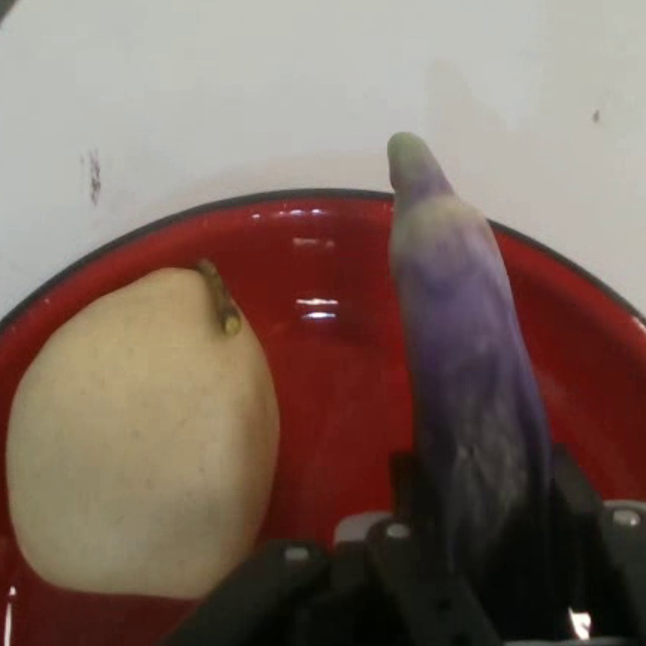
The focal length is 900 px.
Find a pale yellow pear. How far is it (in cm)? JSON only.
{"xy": [144, 437], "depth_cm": 21.7}
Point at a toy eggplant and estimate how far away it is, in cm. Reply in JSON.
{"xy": [474, 386], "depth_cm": 16.0}
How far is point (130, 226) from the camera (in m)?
0.297
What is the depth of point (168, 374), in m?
0.223
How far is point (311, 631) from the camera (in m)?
0.129
